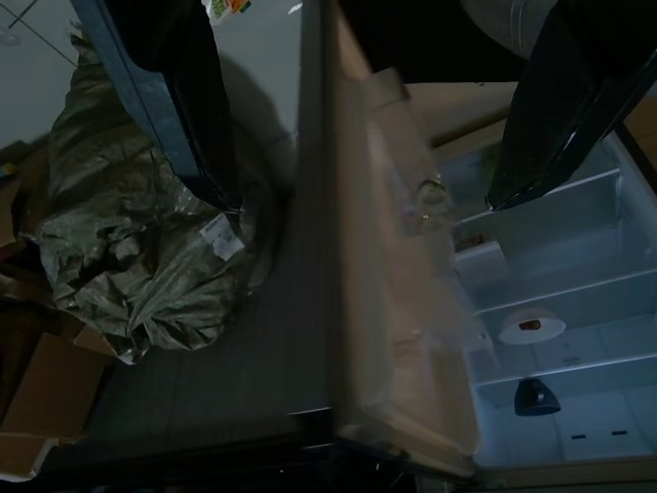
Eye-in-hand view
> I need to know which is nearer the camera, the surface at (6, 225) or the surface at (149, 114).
surface at (149, 114)
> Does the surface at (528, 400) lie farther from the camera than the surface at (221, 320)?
No.
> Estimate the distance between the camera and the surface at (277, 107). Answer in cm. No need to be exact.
110
